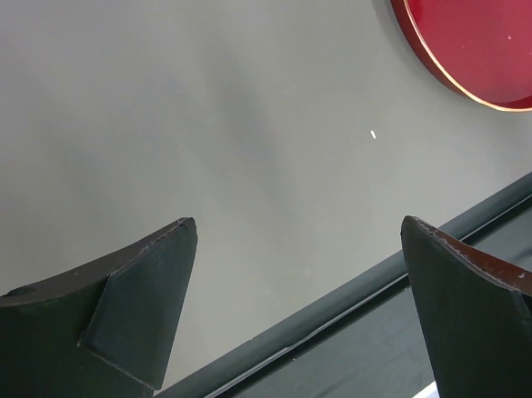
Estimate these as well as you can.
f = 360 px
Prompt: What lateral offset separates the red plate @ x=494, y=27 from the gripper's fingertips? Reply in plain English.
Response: Measured left/right from the fingertips, the red plate @ x=494, y=27 sits 19.7cm right.

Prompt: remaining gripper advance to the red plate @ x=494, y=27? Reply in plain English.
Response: The forward offset of the red plate @ x=494, y=27 from the gripper's fingertips along the approach axis is 26.7cm.

